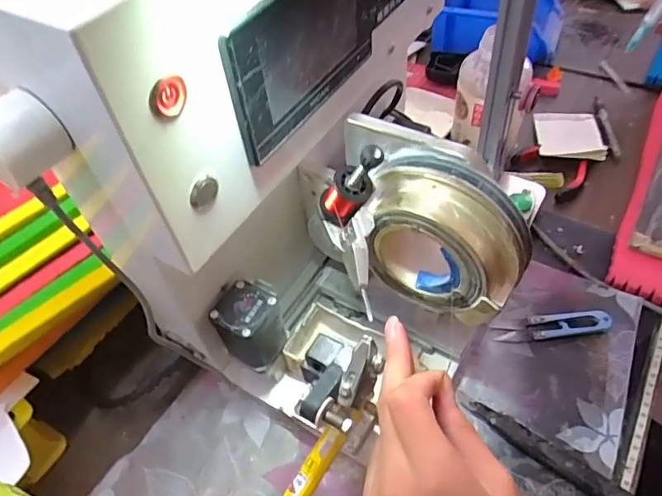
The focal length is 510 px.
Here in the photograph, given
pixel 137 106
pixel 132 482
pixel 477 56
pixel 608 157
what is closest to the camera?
pixel 137 106

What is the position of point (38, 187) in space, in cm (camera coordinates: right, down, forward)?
(-14.7, -3.0, 25.3)

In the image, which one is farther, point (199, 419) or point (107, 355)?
point (107, 355)

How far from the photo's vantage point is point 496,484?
0.871 ft

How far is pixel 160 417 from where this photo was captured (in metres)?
0.448

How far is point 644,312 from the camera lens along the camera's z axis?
18.60 inches

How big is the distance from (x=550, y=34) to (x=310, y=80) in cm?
52.6

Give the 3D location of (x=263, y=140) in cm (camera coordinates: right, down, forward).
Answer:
(-4.0, -6.4, 30.0)

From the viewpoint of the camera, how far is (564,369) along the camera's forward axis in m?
0.448

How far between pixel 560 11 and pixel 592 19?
0.079 m

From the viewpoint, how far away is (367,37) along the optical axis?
0.362 m

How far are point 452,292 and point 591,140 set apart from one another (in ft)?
1.209

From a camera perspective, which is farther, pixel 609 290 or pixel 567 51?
pixel 567 51

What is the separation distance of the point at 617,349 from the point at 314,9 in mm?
383

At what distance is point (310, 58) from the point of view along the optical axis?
1.021ft

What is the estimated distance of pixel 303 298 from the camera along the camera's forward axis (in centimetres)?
49.9

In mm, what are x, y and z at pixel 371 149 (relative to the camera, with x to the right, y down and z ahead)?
(25, -61, 310)

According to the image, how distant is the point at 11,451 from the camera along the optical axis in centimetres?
35.5

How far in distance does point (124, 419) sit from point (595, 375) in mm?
417

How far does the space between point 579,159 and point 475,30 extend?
0.878 feet

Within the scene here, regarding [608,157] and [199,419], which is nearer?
[199,419]

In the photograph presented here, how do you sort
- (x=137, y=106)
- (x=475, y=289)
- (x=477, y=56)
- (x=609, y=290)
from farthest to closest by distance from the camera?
(x=477, y=56), (x=609, y=290), (x=475, y=289), (x=137, y=106)

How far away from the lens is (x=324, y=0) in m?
0.301
